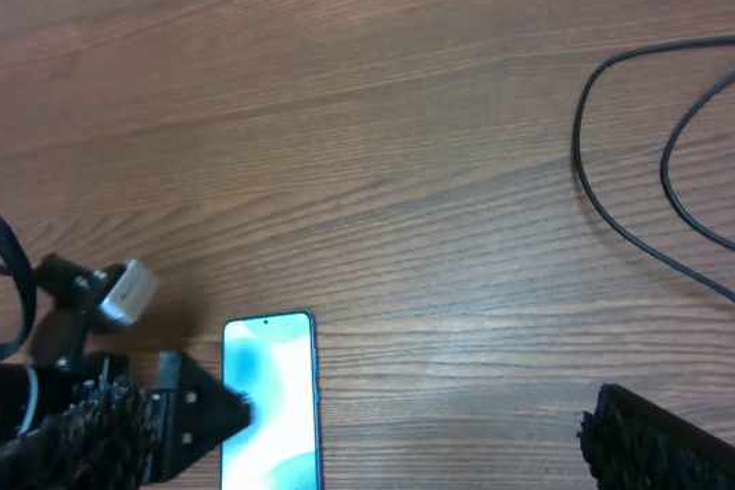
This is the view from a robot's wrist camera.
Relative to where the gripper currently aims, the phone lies 77 mm to the left and 206 mm down.
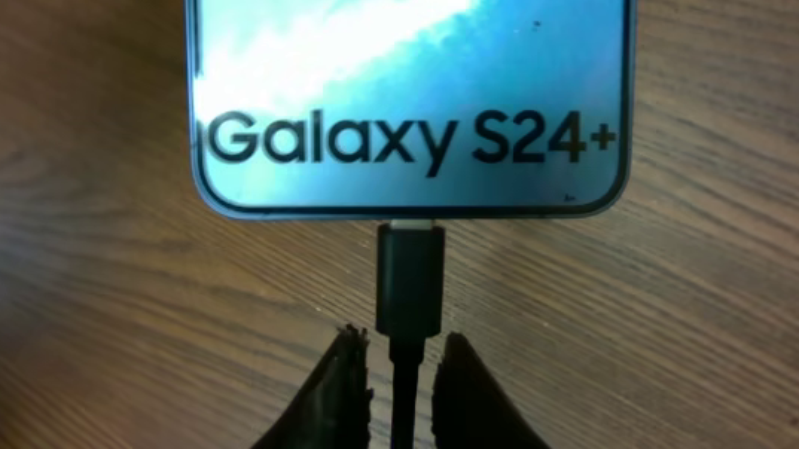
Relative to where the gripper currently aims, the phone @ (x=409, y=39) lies 1 mm to the left and 59 mm up.
